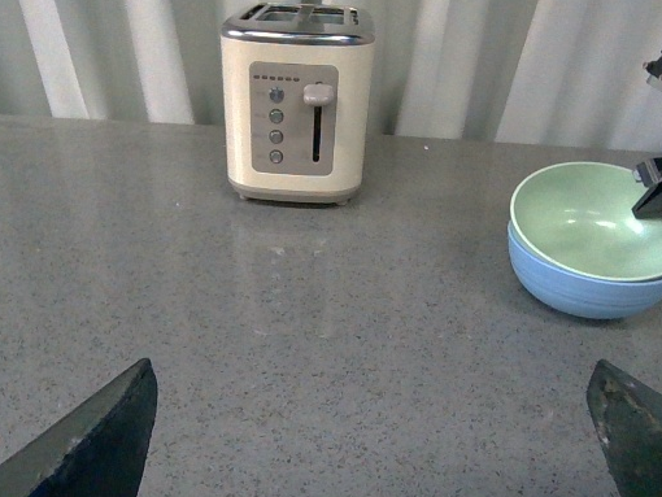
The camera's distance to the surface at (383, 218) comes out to 56.6 cm.
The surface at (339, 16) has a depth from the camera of 63.3 cm.
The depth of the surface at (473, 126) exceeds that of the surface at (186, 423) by 51.5 cm.
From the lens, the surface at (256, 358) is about 36.4 cm away.
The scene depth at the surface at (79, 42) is 76.0 cm.
